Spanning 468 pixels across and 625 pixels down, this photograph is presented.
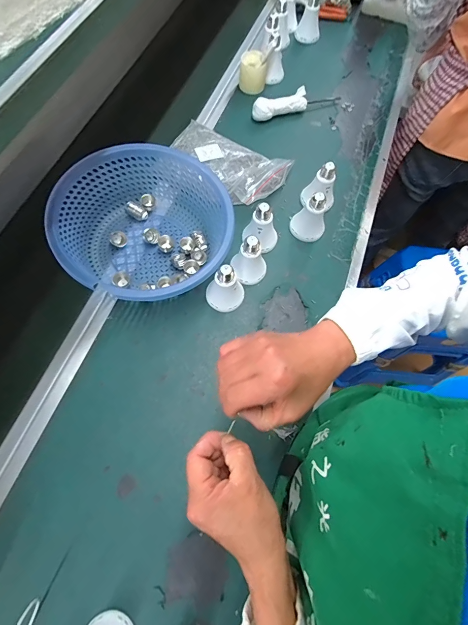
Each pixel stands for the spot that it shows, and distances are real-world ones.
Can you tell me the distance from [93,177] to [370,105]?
2.192ft

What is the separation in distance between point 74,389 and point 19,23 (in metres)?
0.43

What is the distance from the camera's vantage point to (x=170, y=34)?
96.9 cm

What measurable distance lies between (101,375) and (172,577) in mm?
285

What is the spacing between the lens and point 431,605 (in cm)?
16.1

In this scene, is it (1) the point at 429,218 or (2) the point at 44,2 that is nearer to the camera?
(2) the point at 44,2

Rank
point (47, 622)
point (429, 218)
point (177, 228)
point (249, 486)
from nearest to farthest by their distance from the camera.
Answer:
1. point (249, 486)
2. point (47, 622)
3. point (177, 228)
4. point (429, 218)

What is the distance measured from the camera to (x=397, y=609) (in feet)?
0.57

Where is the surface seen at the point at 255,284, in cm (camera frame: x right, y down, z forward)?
(3.8, -4.9, 57.9)

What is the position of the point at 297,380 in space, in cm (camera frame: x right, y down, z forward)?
(5.0, 5.4, 26.1)

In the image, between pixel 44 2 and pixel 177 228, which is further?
pixel 177 228

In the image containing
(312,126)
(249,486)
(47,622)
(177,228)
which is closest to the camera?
(249,486)

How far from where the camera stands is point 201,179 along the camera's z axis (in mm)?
557

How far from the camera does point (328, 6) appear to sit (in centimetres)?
91.6

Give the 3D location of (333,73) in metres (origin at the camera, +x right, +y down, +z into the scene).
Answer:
(0.256, -0.614, 0.844)

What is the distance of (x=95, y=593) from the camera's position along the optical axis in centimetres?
40.7

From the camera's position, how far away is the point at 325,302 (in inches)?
22.65

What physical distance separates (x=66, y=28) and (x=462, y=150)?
41.66 inches

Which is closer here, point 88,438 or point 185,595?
point 185,595

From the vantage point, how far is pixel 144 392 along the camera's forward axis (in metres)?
0.50

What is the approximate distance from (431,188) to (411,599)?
869 mm

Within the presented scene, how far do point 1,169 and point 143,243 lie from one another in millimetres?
299

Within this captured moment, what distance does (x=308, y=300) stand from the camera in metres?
0.58
